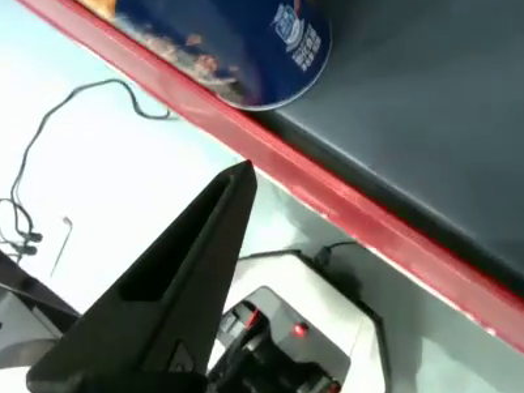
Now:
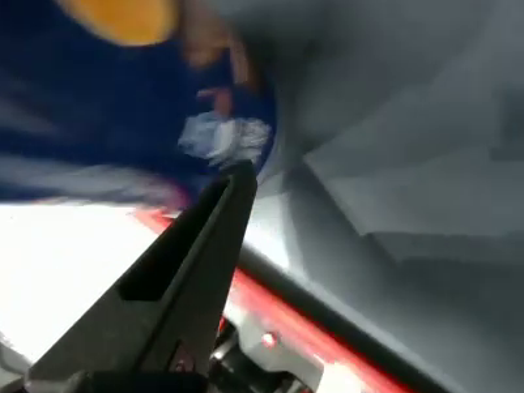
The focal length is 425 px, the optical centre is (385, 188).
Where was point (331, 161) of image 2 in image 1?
[364, 62]
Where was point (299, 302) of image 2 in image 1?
[339, 166]
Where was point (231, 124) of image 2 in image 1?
[301, 23]
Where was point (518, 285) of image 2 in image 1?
[502, 147]
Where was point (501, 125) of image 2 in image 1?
[489, 33]
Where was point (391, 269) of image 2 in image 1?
[407, 138]
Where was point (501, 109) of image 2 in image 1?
[489, 21]
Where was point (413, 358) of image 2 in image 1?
[424, 203]
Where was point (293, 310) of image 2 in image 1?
[334, 173]
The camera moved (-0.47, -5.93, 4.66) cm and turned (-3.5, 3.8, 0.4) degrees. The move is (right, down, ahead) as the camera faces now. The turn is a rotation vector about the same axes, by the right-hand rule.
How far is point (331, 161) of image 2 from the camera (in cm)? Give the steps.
In image 1: (364, 62)
Lens distortion: small
With the camera's turn undone = (364, 62) rotated by (3.5, -3.8, -0.4) degrees = (334, 33)
Shift in y = 33 − 161 = -128 px
Pixels from centre = 33 − 188 = -155 px
Depth = (focal length × move down − pixels from centre × move ahead) / shift = (425 × (-5.93) − (-155) × 4.66) / (-128) = (-2520.25 − (-722.3)) / (-128) = -1797.95 / (-128) = 14.0 cm
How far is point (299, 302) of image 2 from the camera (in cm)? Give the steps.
In image 1: (339, 166)
Lens distortion: small
With the camera's turn undone = (339, 166) rotated by (3.5, -3.8, -0.4) degrees = (310, 140)
Shift in y = 140 − 302 = -162 px
Pixels from centre = 140 − 188 = -48 px
Depth = (focal length × move down − pixels from centre × move ahead) / shift = (425 × (-5.93) − (-48) × 4.66) / (-162) = (-2520.25 − (-223.68)) / (-162) = -2296.57 / (-162) = 14.2 cm
